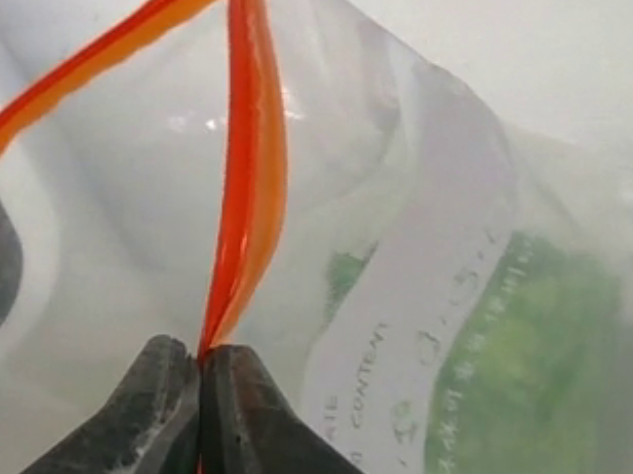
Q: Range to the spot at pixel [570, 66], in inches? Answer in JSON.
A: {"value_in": 17.1}
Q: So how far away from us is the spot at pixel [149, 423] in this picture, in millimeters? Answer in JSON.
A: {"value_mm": 104}
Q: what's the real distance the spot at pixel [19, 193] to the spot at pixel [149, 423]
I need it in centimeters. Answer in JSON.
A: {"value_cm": 28.1}
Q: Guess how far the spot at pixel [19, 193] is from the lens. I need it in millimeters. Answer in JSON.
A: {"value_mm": 362}
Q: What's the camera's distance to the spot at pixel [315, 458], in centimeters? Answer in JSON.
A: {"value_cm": 9.4}
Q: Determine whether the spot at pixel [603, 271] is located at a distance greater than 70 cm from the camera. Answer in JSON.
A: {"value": false}
